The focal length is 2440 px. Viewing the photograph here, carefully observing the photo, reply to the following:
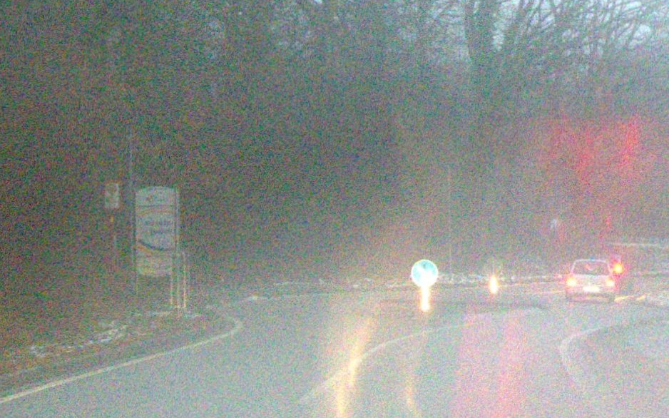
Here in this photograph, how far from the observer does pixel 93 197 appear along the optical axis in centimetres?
4203

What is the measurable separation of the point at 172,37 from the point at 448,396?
10.0 m

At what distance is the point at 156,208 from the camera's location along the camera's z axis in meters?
64.3

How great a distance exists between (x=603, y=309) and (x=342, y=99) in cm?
2211

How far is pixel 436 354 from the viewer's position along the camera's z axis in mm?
54662

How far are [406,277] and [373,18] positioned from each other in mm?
7790

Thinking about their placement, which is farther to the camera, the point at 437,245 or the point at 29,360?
the point at 437,245

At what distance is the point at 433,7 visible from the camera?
198 feet

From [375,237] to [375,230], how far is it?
17 cm

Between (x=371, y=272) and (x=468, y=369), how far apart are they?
3072 mm

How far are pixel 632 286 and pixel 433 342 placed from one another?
24.7 m

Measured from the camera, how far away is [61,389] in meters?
26.6

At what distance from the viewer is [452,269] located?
54.7 meters

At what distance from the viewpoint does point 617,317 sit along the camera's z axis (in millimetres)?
78242

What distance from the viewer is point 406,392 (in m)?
54.6

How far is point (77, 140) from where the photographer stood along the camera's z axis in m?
41.1

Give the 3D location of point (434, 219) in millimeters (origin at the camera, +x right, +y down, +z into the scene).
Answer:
(2244, 234, 54725)

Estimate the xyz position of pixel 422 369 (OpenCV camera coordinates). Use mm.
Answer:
(1963, 3577, 54643)

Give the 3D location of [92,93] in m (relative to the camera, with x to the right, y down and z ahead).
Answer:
(-4.13, -1.97, 42.09)
